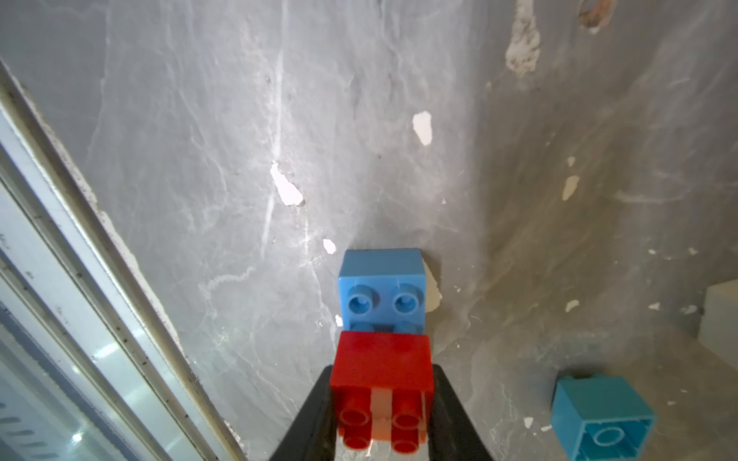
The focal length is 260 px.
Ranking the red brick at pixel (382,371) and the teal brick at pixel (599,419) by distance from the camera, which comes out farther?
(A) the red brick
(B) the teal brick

(B)

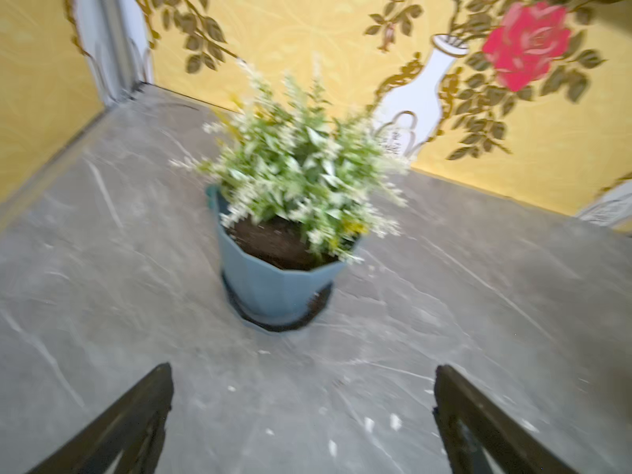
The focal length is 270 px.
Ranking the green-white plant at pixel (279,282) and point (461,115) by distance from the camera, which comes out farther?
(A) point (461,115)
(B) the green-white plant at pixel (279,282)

(A)

